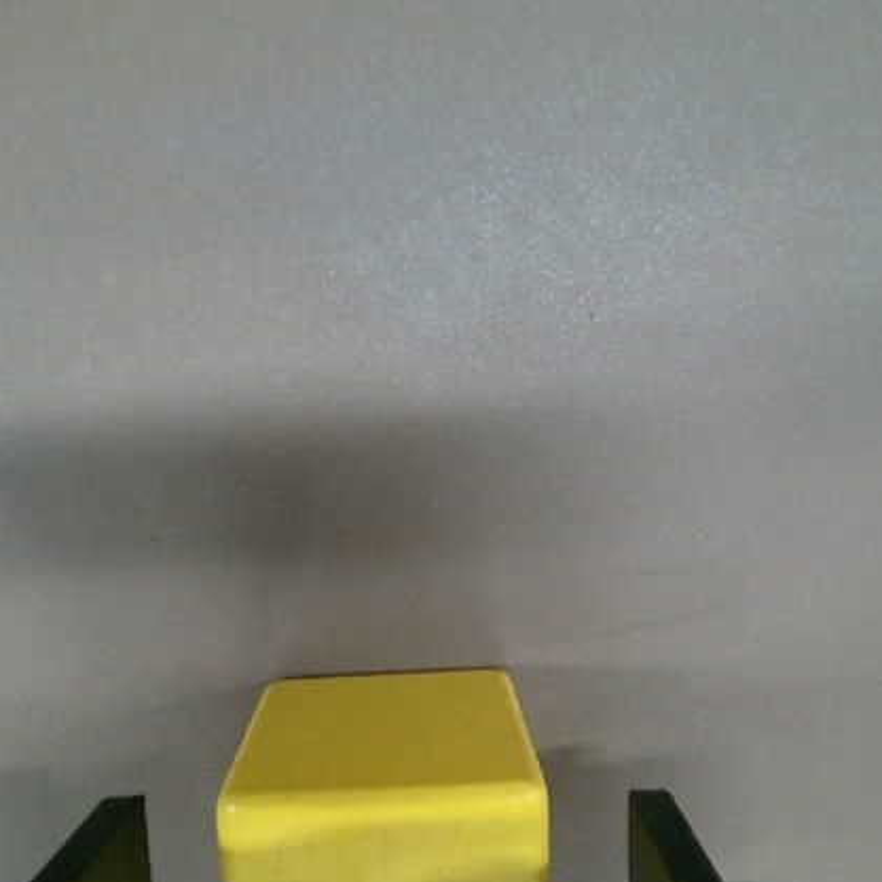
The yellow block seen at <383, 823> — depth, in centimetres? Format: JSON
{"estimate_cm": 12.0}
